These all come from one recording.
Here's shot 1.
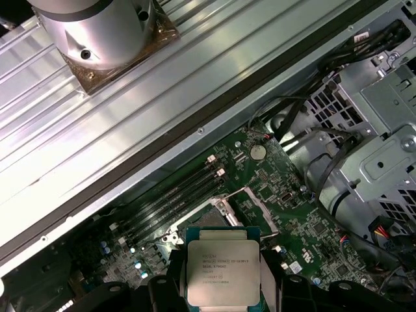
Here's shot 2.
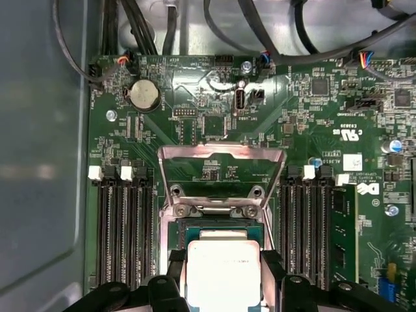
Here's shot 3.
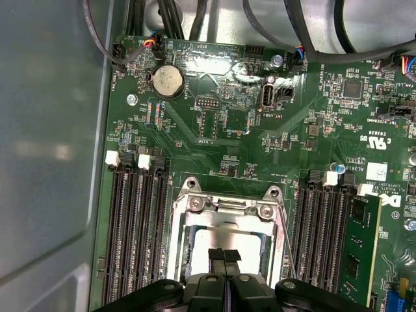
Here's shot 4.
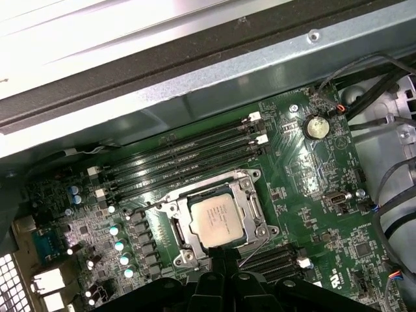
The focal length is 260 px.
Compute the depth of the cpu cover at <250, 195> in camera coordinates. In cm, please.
I'd estimate 23.3 cm.
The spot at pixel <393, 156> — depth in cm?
Approximately 25.2 cm.
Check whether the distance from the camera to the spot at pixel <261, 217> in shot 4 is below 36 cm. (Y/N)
Y
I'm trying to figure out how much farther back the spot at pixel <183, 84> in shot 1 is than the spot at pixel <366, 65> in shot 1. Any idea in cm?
Roughly 11.1 cm farther from the camera.
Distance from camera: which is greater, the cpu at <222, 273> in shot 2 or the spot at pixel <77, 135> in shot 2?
The spot at pixel <77, 135> in shot 2, I'd say.
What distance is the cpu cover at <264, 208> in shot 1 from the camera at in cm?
I'd estimate 32.6 cm.
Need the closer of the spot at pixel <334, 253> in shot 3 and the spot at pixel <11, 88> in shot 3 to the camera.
Looks like the spot at pixel <11, 88> in shot 3.
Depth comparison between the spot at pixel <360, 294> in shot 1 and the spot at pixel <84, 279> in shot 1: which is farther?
Farther: the spot at pixel <84, 279> in shot 1
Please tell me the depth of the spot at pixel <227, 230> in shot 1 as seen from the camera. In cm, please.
Maybe 15.8 cm.
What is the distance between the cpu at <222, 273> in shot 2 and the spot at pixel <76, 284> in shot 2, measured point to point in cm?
approx 10.2 cm
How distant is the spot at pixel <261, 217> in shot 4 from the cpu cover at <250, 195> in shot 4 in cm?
Best guess: 2.2 cm.
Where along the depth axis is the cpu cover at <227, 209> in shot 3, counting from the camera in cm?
It's 16.8 cm away.
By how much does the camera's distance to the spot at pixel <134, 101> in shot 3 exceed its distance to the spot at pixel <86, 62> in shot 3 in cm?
The gap is 2.5 cm.
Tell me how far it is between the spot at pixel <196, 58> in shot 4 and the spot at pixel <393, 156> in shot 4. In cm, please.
That's roughly 25.1 cm.
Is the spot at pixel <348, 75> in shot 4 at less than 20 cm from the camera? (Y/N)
N
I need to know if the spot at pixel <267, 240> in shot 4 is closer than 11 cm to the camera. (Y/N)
N
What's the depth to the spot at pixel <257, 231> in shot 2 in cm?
Roughly 15.1 cm from the viewpoint.
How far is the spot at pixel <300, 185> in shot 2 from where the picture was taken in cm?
About 17.2 cm from the camera.
